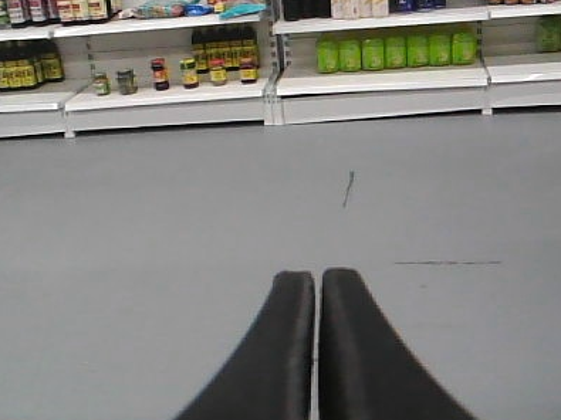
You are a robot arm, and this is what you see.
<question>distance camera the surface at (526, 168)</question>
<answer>2.34 m</answer>
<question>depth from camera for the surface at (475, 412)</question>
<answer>1.39 m</answer>
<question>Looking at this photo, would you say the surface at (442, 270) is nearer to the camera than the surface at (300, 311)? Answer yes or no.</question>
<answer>no</answer>
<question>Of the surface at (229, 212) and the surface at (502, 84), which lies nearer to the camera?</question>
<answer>the surface at (229, 212)</answer>
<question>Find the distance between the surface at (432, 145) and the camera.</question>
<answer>2.60 m</answer>
